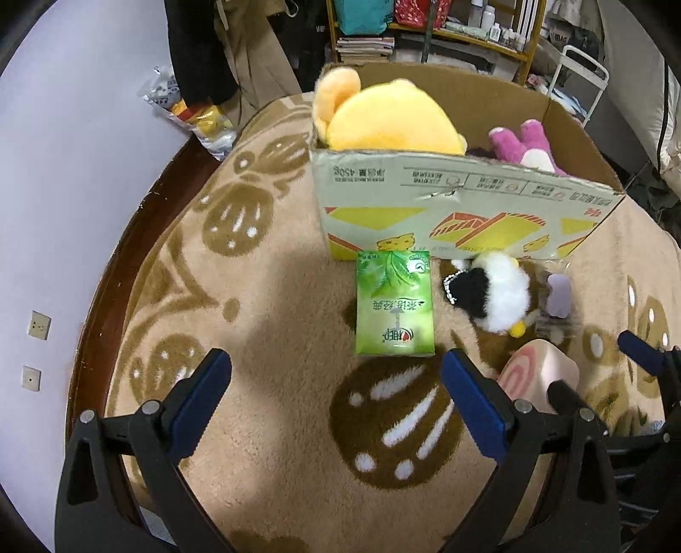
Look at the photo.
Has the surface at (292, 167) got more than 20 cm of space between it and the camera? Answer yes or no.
yes

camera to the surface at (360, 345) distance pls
around 16.7 cm

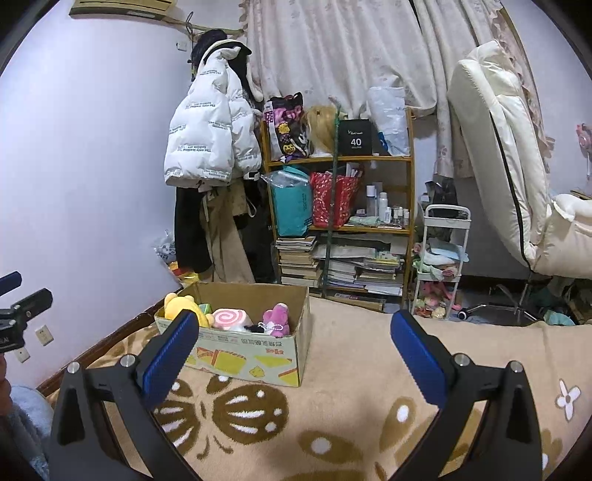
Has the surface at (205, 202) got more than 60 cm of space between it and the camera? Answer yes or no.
yes

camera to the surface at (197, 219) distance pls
around 105.2 cm

